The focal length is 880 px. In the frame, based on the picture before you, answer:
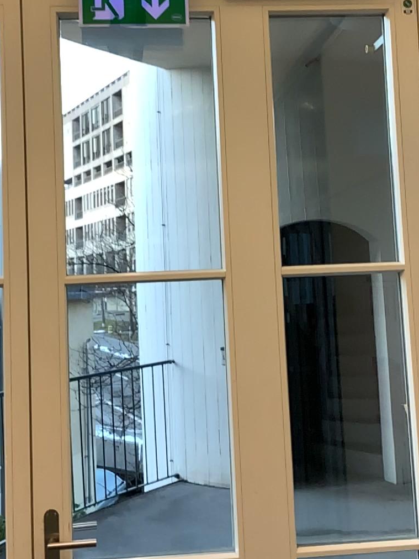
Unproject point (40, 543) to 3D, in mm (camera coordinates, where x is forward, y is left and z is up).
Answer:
(2448, 453, -703)

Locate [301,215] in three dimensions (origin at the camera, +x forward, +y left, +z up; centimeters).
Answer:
(441, -46, 32)

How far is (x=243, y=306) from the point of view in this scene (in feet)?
8.25

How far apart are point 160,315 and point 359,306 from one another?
117 cm

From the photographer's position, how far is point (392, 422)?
4.32 meters

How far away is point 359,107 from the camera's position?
165 inches

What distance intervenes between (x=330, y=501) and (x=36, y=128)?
281 centimetres

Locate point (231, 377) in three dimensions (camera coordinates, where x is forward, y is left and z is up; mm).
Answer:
(2535, -62, -274)

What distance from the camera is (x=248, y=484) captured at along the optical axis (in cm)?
254

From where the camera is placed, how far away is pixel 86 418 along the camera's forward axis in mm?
4909

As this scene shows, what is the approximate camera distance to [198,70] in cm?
267

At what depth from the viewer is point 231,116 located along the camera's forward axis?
252cm

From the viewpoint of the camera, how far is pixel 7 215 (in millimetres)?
2478

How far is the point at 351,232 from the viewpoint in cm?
434
